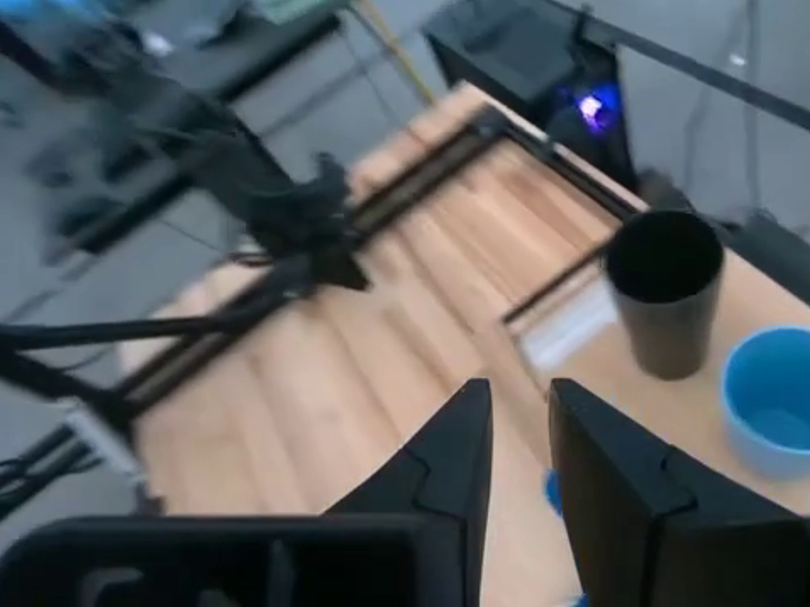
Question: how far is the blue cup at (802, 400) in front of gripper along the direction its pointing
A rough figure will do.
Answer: 23 centimeters.

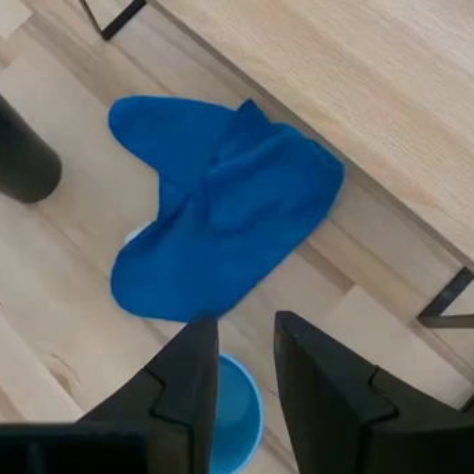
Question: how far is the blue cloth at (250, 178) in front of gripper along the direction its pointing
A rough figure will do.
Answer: 27 centimeters.

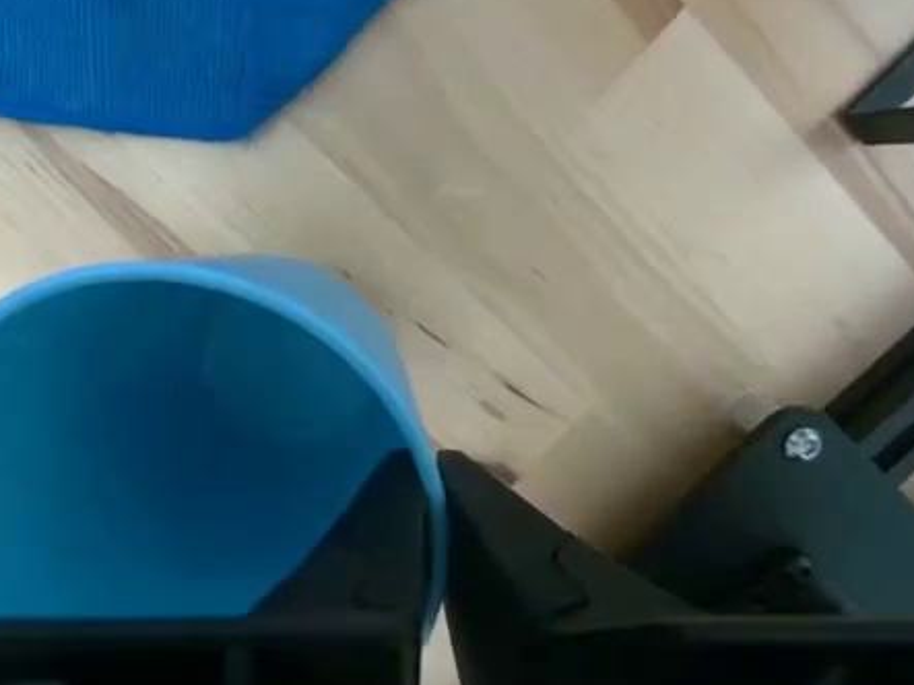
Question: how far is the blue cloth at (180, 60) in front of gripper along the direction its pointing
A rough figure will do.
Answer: 9 centimeters.

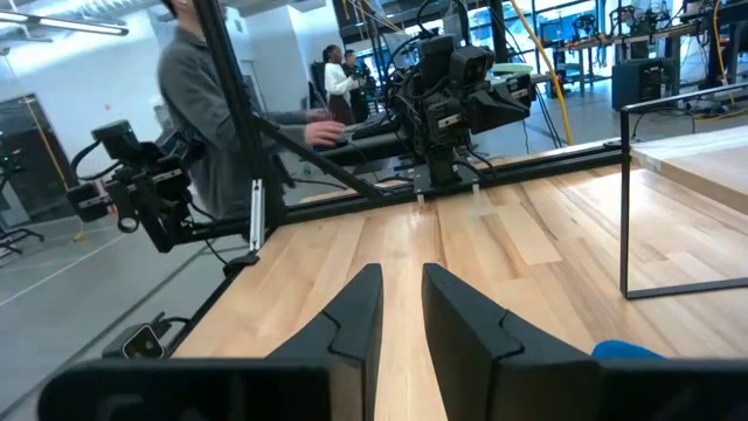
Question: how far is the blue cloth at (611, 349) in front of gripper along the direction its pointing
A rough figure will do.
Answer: 14 centimeters.

